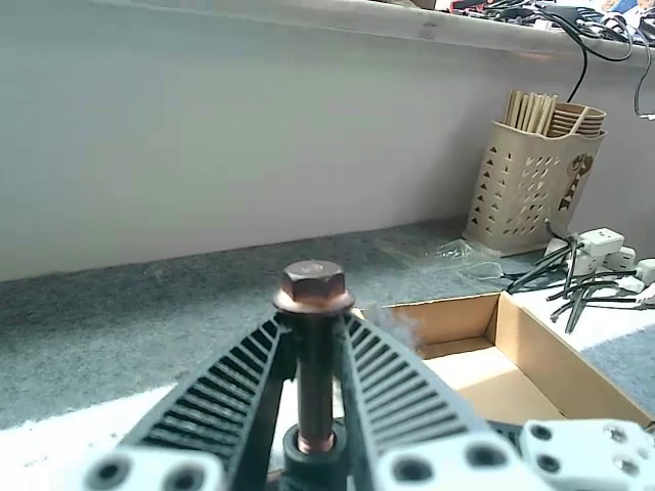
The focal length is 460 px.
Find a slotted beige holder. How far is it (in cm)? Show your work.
Pixel: (533, 176)
Edge pixels: (514, 253), (546, 139)
Span in pixels = √((546 − 514)² + (253 − 139)²) = 118 px
Actual span ≈ 15.0 cm
Distance from the camera = focal length × actual span / span in pixels = 460 × 15.0 / 118 = 58.5 cm
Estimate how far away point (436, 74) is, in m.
0.553
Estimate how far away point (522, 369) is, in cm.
39.6
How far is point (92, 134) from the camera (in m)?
0.404
